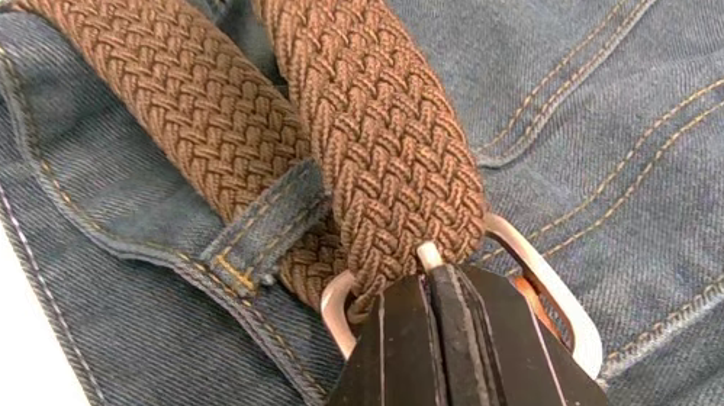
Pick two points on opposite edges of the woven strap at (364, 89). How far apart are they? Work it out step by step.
Real span ≈ 2.5 cm
Edge pixels: (299, 114), (426, 66)
Apparent span = √((426 − 299)² + (114 − 66)²) = 136 px
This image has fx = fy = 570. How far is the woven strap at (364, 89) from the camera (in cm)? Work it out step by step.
Distance = focal length × real span ÷ apparent span = 570 × 2.5 ÷ 136 = 10.5 cm
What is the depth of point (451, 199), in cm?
9.9
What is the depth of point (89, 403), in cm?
12.4
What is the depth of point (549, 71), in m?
0.173
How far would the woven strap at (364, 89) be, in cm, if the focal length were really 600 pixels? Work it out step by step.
Distance = focal length × real span ÷ apparent span = 600 × 2.5 ÷ 136 = 11.0 cm
